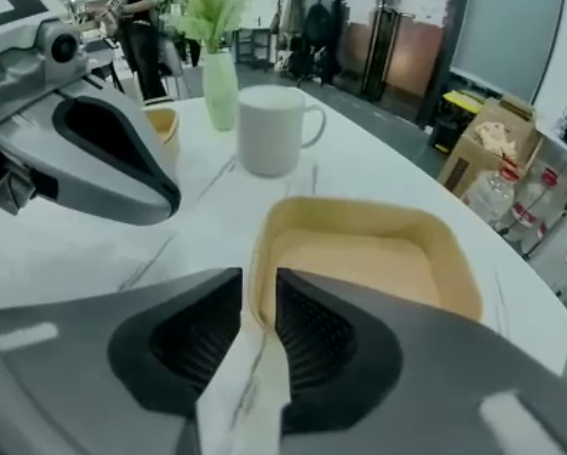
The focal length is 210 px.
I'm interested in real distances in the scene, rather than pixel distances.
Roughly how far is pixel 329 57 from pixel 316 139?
325.0cm

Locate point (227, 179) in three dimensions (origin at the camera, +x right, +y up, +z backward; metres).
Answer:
(-0.069, 0.058, -0.258)

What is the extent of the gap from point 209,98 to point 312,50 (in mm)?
3234

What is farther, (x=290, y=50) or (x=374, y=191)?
(x=290, y=50)

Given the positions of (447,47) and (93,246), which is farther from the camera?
(447,47)

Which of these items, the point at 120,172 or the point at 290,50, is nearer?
the point at 120,172

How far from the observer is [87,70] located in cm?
8.5

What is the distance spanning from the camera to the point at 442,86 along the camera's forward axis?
172.5cm

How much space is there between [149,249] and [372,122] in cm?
258.7

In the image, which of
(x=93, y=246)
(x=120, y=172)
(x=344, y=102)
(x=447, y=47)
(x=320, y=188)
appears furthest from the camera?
(x=344, y=102)

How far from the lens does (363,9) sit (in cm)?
176.1

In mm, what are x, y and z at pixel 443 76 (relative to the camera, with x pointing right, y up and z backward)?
(1761, 1435, -1648)

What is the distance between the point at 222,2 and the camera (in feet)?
0.564

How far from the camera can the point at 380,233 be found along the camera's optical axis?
21.0cm

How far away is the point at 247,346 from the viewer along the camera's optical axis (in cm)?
15.5

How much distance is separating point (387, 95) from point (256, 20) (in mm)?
2555

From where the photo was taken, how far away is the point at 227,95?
276 mm

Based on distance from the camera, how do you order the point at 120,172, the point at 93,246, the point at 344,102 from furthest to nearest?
the point at 344,102 > the point at 93,246 > the point at 120,172

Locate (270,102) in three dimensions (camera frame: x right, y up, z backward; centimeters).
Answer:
(-1.2, 13.0, -20.0)

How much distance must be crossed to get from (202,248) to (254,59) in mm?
4132

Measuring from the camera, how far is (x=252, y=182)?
0.848ft

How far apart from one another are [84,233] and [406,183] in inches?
15.69

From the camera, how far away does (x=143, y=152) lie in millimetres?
108
